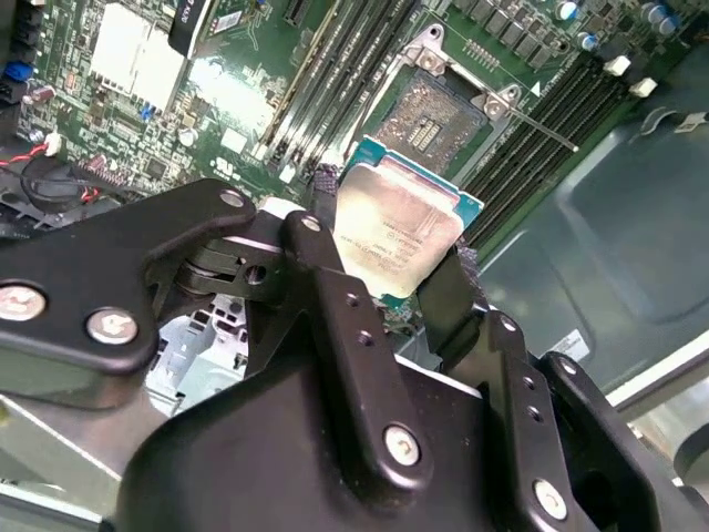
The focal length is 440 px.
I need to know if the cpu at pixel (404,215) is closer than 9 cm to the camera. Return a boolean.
False
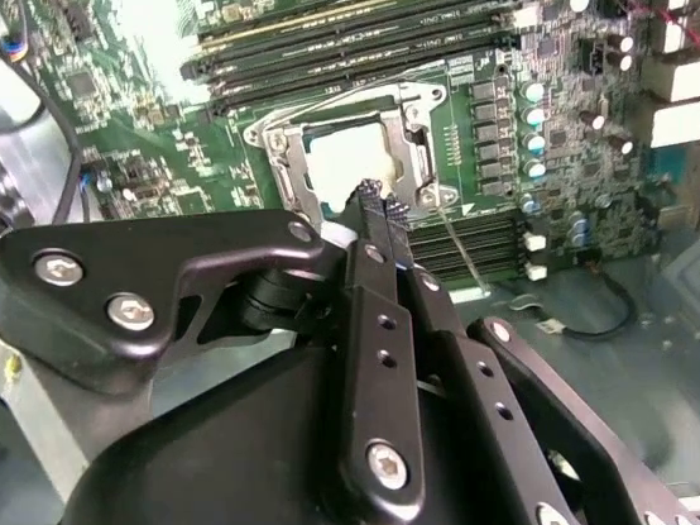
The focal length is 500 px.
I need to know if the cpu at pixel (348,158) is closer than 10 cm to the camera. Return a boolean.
False
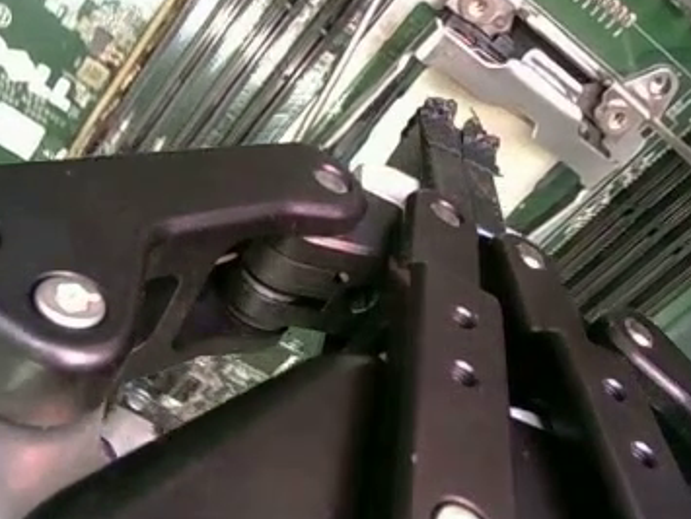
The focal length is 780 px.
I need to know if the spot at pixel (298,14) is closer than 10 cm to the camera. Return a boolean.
False
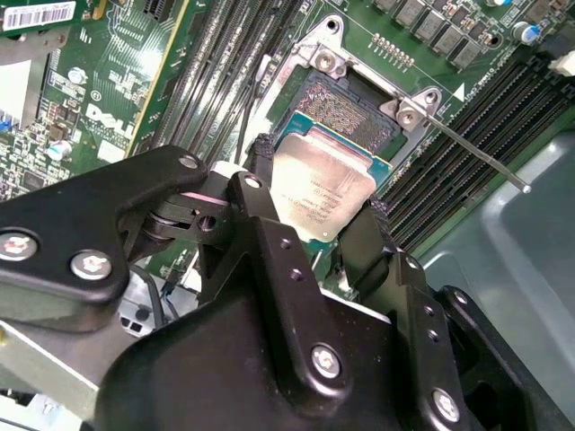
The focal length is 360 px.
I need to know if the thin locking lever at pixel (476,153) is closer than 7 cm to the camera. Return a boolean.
False
